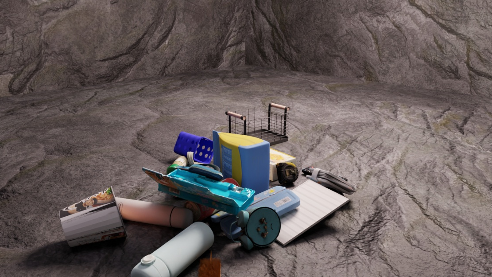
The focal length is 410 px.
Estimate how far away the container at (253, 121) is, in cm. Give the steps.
Edge pixels: (228, 131), (287, 120)
True size ≈ 23.7 cm
Size in the image = √((287 − 228)² + (131 − 120)²) = 60 px
Distance from the camera = focal length × true size ÷ size in the image = 410 × 23.7 ÷ 60 = 161.9 cm
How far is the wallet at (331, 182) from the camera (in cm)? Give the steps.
Edge pixels: (302, 169), (355, 192)
True size ≈ 15.9 cm
Size in the image = √((355 − 302)² + (192 − 169)²) = 58 px
Distance from the camera = focal length × true size ÷ size in the image = 410 × 15.9 ÷ 58 = 112.4 cm
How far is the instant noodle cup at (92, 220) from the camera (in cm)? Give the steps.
Edge pixels: (62, 229), (119, 211)
True size ≈ 13.6 cm
Size in the image = √((119 − 62)² + (229 − 211)²) = 60 px
Distance from the camera = focal length × true size ÷ size in the image = 410 × 13.6 ÷ 60 = 92.9 cm
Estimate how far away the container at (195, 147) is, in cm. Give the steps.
Edge pixels: (175, 144), (213, 154)
True size ≈ 13.5 cm
Size in the image = √((213 − 175)² + (154 − 144)²) = 39 px
Distance from the camera = focal length × true size ÷ size in the image = 410 × 13.5 ÷ 39 = 141.9 cm
